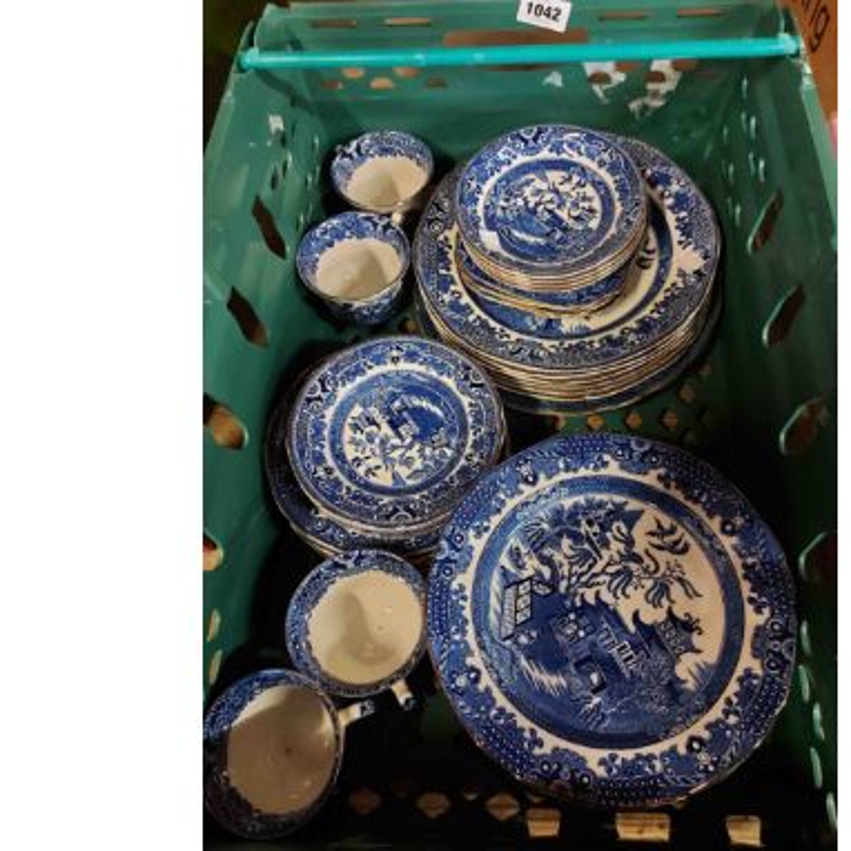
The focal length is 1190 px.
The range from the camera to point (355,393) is 79 cm.
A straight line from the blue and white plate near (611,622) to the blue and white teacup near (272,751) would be 21 cm long.
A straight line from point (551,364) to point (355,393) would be 13 cm long.
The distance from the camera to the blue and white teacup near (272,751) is 70 cm.
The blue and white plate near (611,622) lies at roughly 71 cm from the camera.
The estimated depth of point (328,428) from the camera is 77 cm.
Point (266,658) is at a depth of 74 cm.
